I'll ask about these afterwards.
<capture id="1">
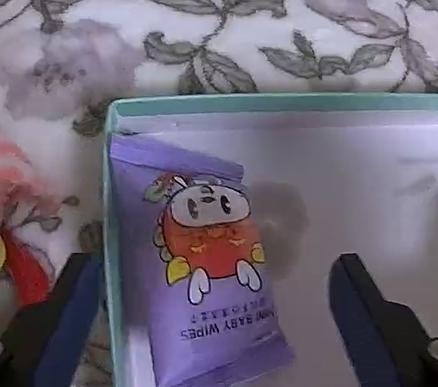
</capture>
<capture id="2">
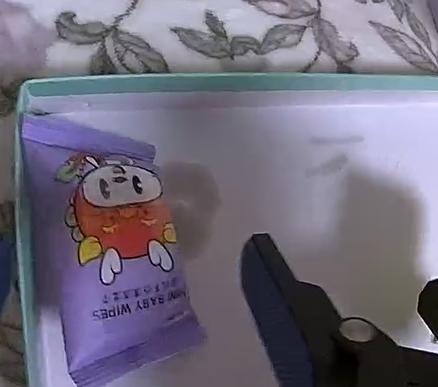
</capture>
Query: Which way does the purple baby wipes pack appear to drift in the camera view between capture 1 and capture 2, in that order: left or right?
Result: left
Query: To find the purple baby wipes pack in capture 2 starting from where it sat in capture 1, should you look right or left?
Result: left
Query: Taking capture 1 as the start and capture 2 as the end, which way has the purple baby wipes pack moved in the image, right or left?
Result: left
